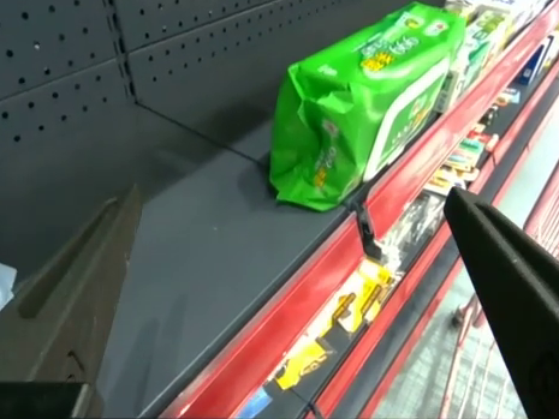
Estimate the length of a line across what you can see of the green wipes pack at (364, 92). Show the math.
Physical size ≈ 21.3 cm
Edges: (269, 174), (455, 14)
Apparent size = √((455 − 269)² + (174 − 14)²) = 245 px
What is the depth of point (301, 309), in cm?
28.5
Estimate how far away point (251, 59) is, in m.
0.556
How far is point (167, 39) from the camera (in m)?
0.481
